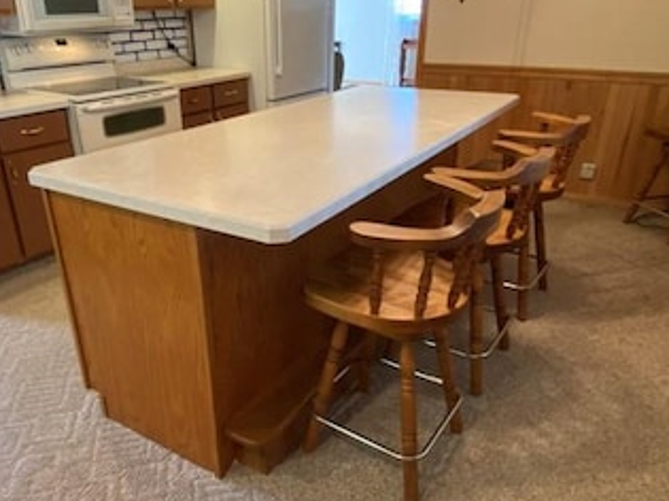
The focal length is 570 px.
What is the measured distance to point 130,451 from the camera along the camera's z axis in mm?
1830

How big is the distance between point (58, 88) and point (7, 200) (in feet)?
3.12

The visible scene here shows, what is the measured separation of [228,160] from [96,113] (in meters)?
1.82

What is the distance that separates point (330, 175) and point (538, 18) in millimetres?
3280

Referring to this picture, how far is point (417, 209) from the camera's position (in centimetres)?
221

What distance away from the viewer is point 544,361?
2343 mm

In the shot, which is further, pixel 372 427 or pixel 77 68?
pixel 77 68

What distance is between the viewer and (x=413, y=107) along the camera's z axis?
8.45 ft

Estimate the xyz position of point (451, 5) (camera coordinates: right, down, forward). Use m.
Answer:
(0.87, -1.87, 4.42)

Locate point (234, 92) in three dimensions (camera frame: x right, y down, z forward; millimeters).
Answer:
(-770, -1189, 4247)

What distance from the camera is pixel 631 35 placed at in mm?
3929

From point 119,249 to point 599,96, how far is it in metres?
3.67

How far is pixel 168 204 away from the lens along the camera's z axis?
137cm

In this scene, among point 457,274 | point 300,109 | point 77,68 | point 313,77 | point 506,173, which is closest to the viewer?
point 457,274

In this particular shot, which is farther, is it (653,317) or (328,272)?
(653,317)

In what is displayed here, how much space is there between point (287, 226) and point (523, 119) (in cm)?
381

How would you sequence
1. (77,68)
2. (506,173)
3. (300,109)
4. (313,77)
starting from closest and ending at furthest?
(506,173), (300,109), (77,68), (313,77)

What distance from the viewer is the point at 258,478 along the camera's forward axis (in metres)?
1.73

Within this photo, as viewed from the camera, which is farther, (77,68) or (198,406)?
(77,68)

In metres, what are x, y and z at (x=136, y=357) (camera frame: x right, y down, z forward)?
(-0.63, 0.34, 1.73)

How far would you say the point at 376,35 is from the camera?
8.51 meters

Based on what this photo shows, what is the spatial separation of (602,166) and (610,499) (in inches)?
120

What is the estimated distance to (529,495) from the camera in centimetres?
171
